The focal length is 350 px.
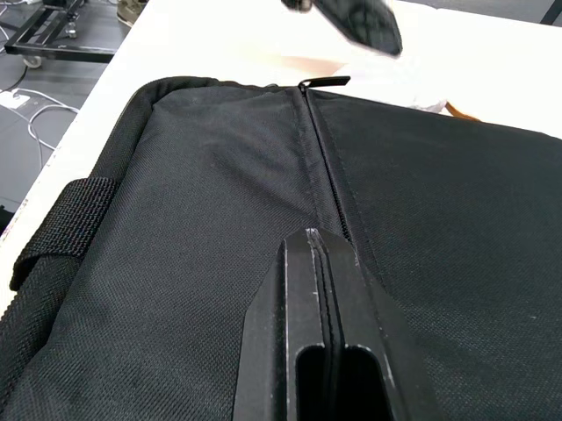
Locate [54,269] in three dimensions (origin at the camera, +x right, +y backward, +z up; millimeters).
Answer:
(-74, -112, -20)

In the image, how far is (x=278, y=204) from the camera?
0.14 m

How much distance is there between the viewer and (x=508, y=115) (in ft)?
1.07

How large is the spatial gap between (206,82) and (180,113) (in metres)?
0.04

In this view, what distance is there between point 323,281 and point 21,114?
147.1 centimetres

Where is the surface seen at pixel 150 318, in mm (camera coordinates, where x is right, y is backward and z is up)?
(-37, -98, -32)

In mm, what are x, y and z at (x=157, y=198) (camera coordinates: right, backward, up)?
(-49, -138, 4)

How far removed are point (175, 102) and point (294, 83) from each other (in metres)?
0.12

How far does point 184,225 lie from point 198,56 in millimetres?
237

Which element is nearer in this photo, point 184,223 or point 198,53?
point 184,223

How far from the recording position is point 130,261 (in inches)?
4.42

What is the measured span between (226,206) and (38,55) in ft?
5.04

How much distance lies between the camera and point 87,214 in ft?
0.42

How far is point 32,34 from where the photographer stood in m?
1.35

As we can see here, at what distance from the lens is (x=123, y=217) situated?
130mm

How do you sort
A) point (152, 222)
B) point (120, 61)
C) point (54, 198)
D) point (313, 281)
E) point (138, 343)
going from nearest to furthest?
point (313, 281)
point (138, 343)
point (152, 222)
point (54, 198)
point (120, 61)

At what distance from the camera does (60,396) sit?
0.08 meters

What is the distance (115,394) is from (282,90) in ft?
0.63

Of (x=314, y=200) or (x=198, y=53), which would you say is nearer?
(x=314, y=200)

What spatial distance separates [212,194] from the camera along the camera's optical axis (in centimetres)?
14.0

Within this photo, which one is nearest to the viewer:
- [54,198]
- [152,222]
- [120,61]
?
[152,222]

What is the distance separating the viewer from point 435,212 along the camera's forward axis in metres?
0.15
